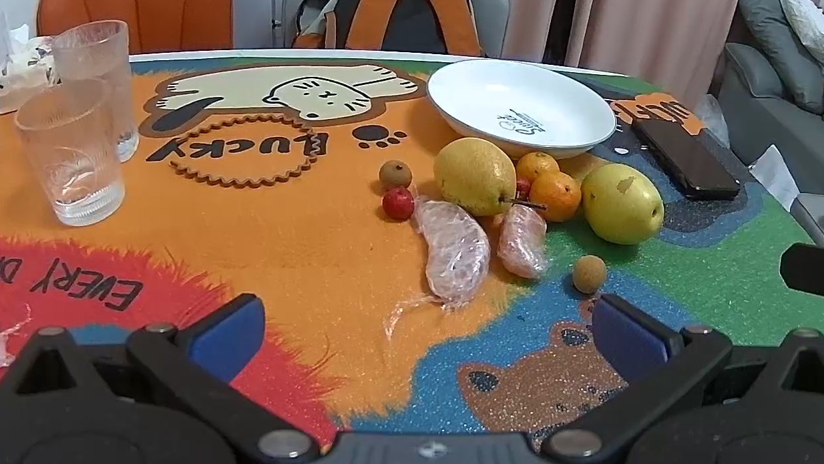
In image pixels, stepping by dx = x of the black phone minus x of the pear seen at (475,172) moves you which way, right or left? right
In the camera image, is it false that the black phone isn't on the pear's left? no
